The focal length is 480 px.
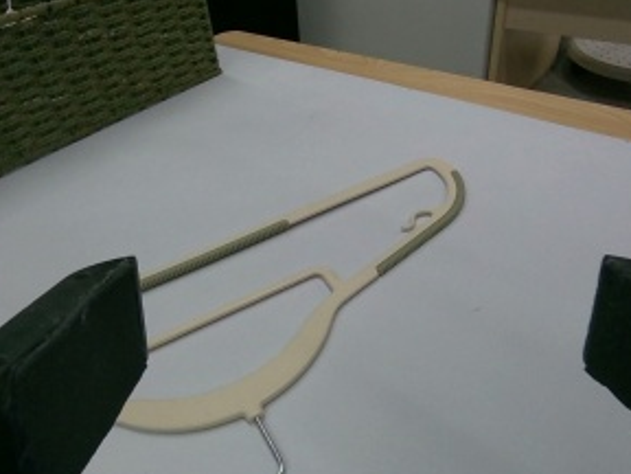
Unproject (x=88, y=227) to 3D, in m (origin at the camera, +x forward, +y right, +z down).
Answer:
(0.352, -0.168, -0.007)

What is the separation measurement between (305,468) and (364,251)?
0.14 metres

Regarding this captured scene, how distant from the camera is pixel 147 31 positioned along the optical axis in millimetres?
478

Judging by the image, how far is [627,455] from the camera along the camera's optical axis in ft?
0.62

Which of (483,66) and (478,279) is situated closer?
(478,279)

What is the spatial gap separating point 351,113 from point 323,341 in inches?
10.34

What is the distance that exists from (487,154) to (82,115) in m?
0.37

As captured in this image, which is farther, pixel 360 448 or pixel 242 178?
pixel 242 178

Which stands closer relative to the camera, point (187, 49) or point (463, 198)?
point (463, 198)

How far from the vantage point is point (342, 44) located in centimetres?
172.3

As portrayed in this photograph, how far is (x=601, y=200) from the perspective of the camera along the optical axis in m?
0.31

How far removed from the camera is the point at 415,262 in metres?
0.29

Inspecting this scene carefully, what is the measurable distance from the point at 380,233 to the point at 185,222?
14.1 centimetres

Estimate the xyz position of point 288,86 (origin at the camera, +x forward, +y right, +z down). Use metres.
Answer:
(0.510, -0.029, -0.160)

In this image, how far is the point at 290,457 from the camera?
20.6cm

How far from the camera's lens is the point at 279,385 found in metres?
0.23

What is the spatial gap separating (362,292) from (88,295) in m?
0.21

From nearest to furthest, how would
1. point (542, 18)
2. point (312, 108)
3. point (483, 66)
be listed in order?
1. point (312, 108)
2. point (542, 18)
3. point (483, 66)

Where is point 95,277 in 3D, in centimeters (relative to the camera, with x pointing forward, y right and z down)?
(8.2, -3.8, 0.7)

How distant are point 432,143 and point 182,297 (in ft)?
0.77

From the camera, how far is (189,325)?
26.9cm

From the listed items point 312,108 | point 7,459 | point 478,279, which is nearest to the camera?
point 7,459

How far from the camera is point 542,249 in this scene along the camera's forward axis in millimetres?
285
